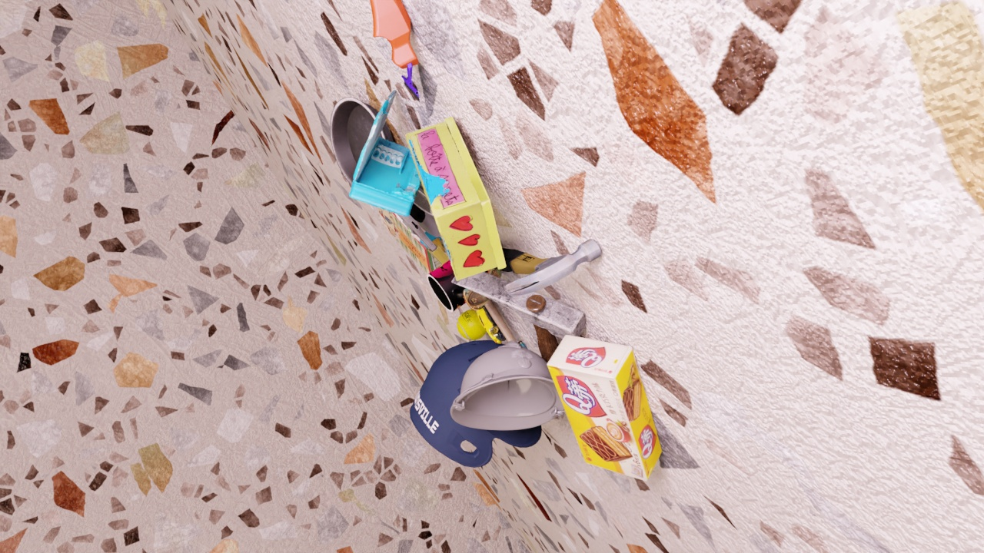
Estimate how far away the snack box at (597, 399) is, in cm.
102.7
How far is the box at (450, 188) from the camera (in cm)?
97.3
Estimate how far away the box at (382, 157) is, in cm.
108.5
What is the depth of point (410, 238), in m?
1.488
